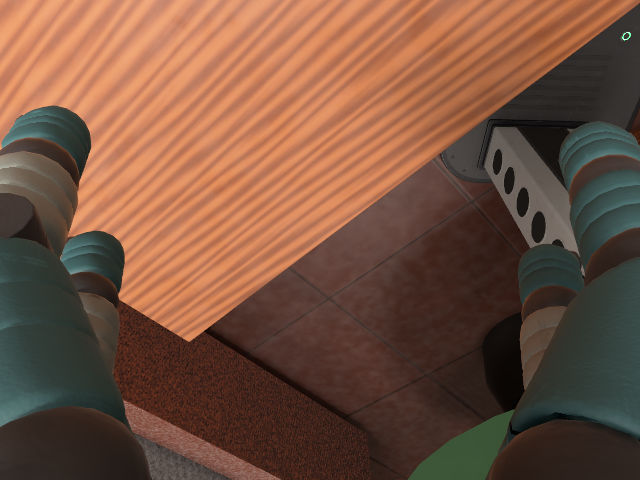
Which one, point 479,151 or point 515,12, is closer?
point 515,12

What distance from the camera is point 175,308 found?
723mm

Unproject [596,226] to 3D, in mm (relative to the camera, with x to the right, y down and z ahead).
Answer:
(49, -2, 82)

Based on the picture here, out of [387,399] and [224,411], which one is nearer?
[224,411]

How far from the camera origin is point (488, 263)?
1.639m

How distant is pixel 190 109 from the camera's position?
1.742 ft

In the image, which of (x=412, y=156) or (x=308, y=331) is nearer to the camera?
(x=412, y=156)

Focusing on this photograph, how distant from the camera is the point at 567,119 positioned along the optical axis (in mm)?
1065

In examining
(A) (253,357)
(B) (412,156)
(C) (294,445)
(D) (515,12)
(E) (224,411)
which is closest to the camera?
(D) (515,12)

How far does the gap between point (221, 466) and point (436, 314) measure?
951 mm

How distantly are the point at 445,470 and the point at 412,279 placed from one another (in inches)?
26.10

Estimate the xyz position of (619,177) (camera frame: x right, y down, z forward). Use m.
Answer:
(0.056, -0.012, 0.088)

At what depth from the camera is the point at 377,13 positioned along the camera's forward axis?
468 mm

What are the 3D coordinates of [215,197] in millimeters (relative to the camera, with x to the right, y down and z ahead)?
(-135, -55, 601)

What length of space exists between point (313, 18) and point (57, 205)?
445 mm

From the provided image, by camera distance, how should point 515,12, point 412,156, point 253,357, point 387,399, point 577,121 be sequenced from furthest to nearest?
point 387,399
point 253,357
point 577,121
point 412,156
point 515,12

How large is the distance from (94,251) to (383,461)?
2629 mm

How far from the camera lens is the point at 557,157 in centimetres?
93.9

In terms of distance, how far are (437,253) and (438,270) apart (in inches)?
3.09

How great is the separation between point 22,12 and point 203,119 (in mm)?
201

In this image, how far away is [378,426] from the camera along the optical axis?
7.407 feet

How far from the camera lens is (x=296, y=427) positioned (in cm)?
187.8

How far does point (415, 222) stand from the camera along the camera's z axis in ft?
5.050
